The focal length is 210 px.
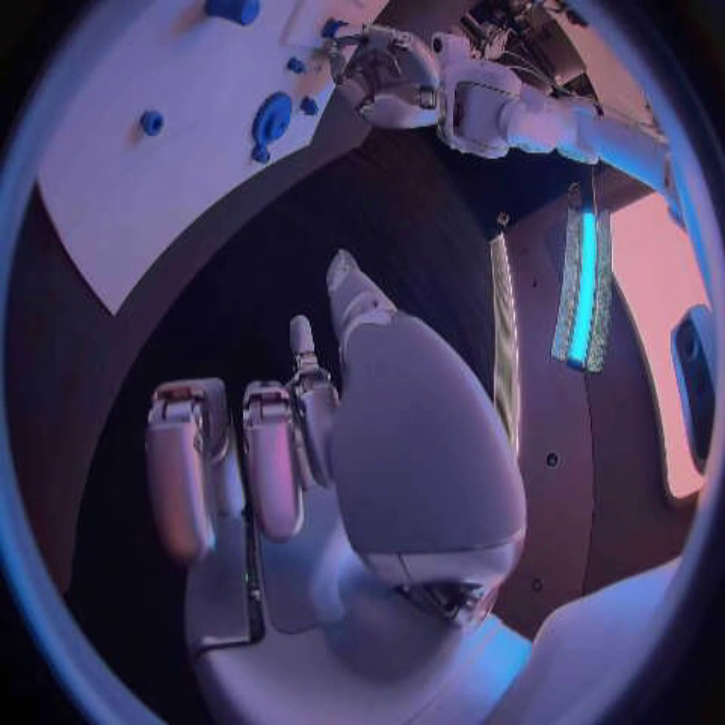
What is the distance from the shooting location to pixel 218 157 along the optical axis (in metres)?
0.156

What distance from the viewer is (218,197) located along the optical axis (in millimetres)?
204
